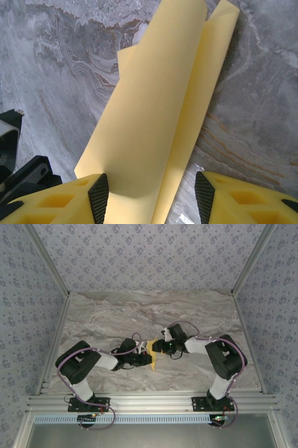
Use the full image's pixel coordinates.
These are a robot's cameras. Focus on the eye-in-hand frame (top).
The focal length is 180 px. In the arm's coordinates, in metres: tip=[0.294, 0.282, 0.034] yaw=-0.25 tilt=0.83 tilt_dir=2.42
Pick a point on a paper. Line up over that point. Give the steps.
Paper: pixel (153, 107)
Where the gripper would land: (153, 180)
Error right in the picture ≈ 0.005 m
Error up in the picture ≈ 0.038 m
Picture right, in the arm's axes = (cos(yaw), sin(yaw)) = (cos(-0.25), sin(-0.25)) = (0.969, -0.247)
Picture up, in the arm's axes = (-sin(yaw), cos(yaw)) = (0.247, 0.969)
Move = error right * picture right + error up * picture up = 0.005 * (0.969, -0.247) + 0.038 * (0.247, 0.969) = (0.014, 0.036) m
Target = tip + move = (0.294, 0.282) + (0.014, 0.036) = (0.308, 0.318) m
Length of the move = sqrt(0.014^2 + 0.036^2) = 0.039 m
Already lined up (within 0.02 m)? 0.039 >= 0.02, so no
